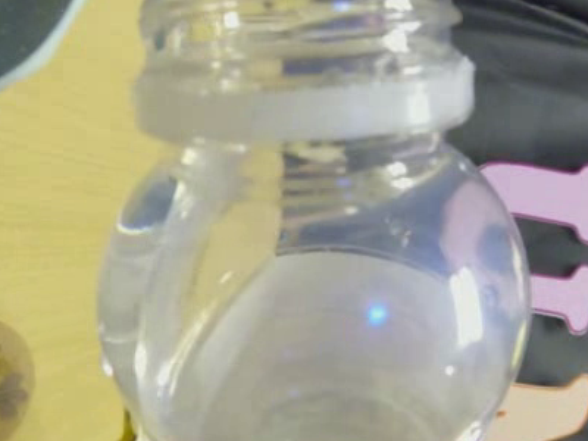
Tell me how far into the scene the surface at [8, 146] sits, measured from the camera. Measure in mm. 254 mm
Camera distance of the surface at [296, 343], in mm? 60 mm
Camera-to-surface at [569, 429] range, in mm? 713 mm
Is it the case that the surface at [406, 431] is closer to the camera than the surface at [544, 403]? Answer yes or no. Yes
